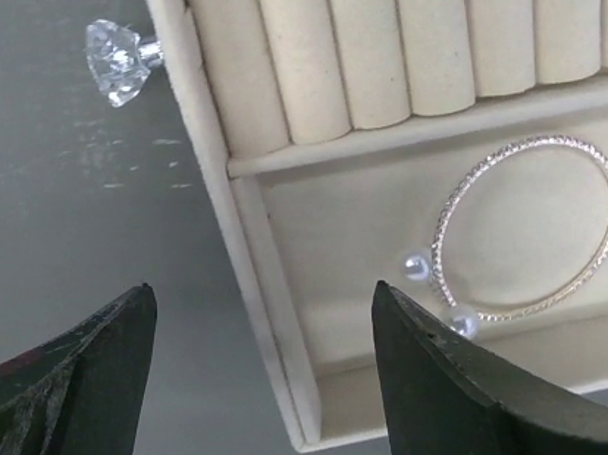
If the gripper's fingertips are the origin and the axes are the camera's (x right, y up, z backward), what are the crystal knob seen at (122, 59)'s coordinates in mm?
(-34, 60, 8)
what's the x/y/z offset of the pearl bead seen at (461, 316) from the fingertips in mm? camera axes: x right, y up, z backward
(60, -9, -27)
